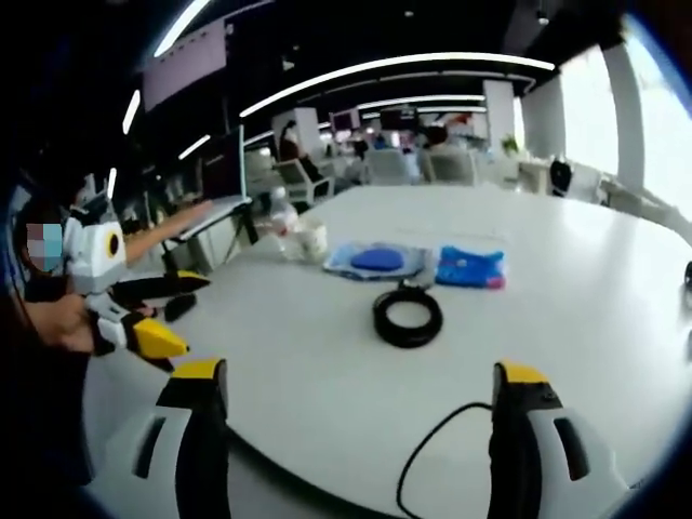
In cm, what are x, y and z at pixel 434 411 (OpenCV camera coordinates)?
(8.2, 15.7, 19.6)

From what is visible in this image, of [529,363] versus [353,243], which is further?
[353,243]

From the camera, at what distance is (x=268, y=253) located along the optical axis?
0.620m

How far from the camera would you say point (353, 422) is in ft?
0.659

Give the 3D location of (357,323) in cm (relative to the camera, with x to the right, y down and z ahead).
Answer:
(0.2, 9.1, 33.6)

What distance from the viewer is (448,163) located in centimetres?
176.6

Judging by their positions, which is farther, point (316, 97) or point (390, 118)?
point (316, 97)

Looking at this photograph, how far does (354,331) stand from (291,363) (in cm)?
10.2

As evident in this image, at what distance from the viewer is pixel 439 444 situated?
0.160m

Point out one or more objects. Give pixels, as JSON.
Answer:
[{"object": "wire", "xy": [425, 439]}]

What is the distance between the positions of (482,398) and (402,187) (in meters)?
1.050

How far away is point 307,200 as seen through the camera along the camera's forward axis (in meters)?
2.408

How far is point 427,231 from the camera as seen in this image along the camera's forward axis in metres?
0.586

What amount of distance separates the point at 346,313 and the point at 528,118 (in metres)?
6.230

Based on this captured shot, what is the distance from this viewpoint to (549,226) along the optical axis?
51.4cm

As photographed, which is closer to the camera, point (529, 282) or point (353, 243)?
point (529, 282)

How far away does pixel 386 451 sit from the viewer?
0.166 metres

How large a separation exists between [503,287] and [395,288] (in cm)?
19.9
